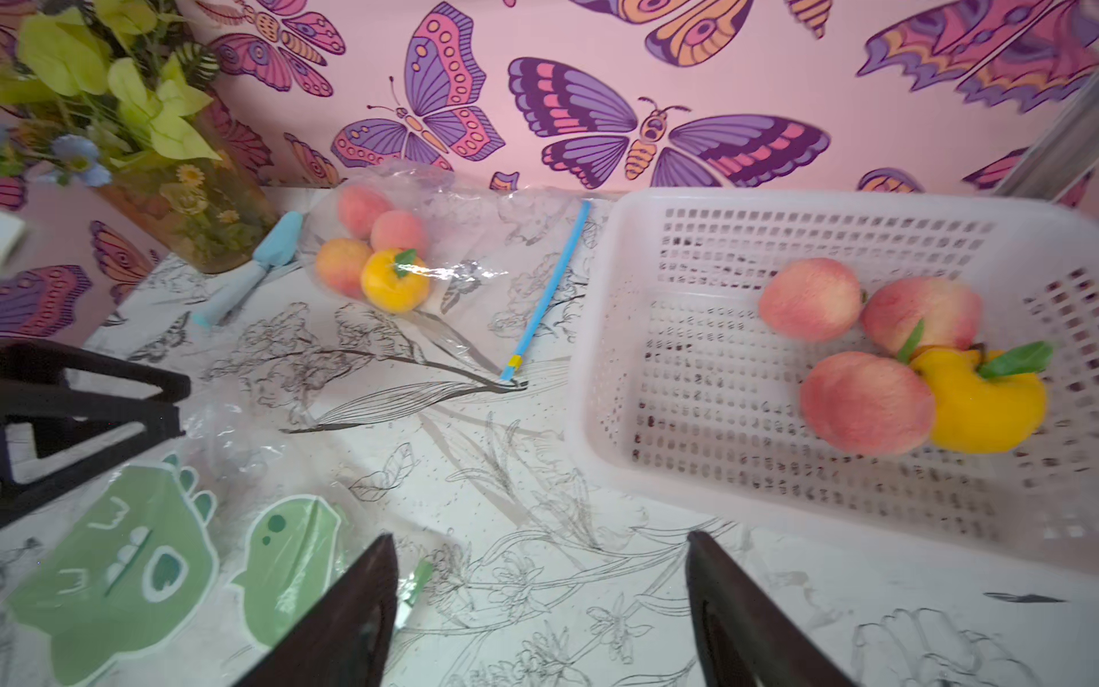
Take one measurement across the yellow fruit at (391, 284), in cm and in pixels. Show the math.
True size ~ 5.5 cm
Opposite edges: (371, 302), (406, 271)
Size in pixels = sqrt((406 - 371)**2 + (302 - 271)**2) = 47 px
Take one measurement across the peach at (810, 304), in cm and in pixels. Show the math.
True size ~ 6.5 cm
Opposite edges: (810, 259), (810, 340)
Size in pixels = 340 - 259 = 81 px
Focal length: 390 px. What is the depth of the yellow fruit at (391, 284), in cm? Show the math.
Depth = focal length * true size / size in pixels = 390 * 5.5 / 47 = 45.6 cm
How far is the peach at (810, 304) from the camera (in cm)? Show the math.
Depth = focal length * true size / size in pixels = 390 * 6.5 / 81 = 31.3 cm
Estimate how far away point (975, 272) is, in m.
0.324
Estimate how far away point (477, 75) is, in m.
0.481
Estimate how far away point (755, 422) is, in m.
0.340
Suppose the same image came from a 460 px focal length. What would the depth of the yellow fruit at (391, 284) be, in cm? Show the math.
Depth = focal length * true size / size in pixels = 460 * 5.5 / 47 = 53.8 cm
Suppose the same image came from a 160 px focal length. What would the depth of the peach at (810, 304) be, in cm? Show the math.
Depth = focal length * true size / size in pixels = 160 * 6.5 / 81 = 12.8 cm
